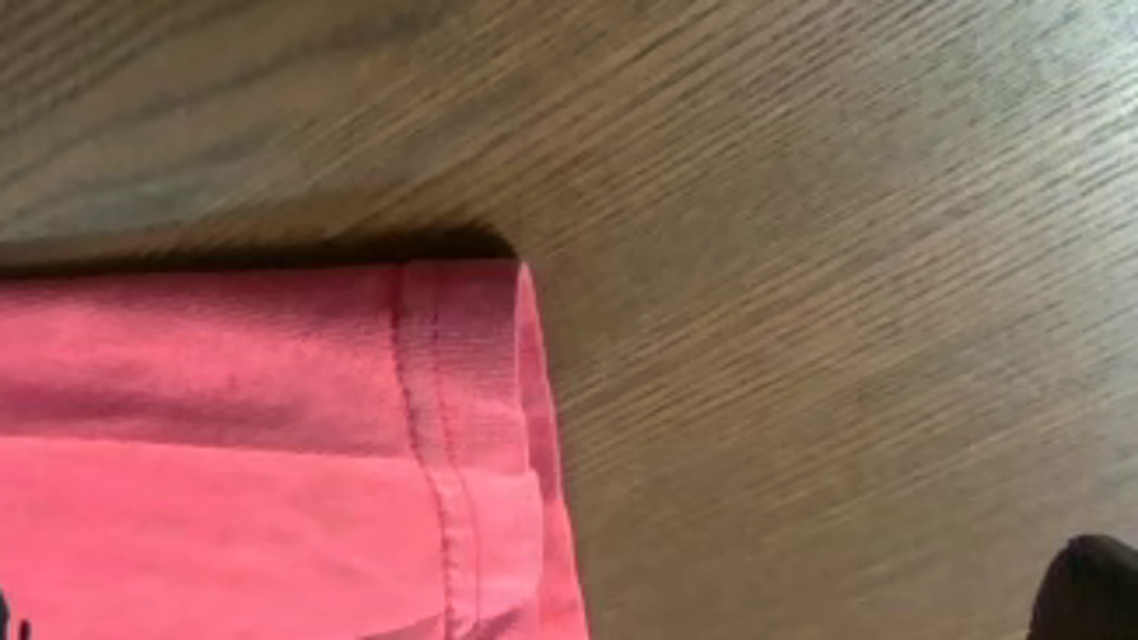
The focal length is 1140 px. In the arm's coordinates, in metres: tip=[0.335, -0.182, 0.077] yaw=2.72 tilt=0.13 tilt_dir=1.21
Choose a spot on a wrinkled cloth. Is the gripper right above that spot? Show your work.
Wrinkled cloth: pixel (236, 456)
Where the gripper would land: (510, 103)
Error right in the picture ≈ -0.049 m
Error up in the picture ≈ -0.069 m
Picture right, in the arm's axes = (cos(yaw), sin(yaw)) = (cos(2.72), sin(2.72)) = (-0.912, 0.409)
Picture up, in the arm's axes = (-sin(yaw), cos(yaw)) = (-0.409, -0.912)
Move = error right × picture right + error up × picture up = -0.049 × (-0.912, 0.409) + (-0.069) × (-0.409, -0.912) = (0.073, 0.043) m
Goal = tip + move = (0.335, -0.182) + (0.073, 0.043) = (0.408, -0.139) m
Length of the move = √(0.073² + 0.043²) = 0.085 m
Lined up (within 0.02 m)? 0.085 ≥ 0.02, so no
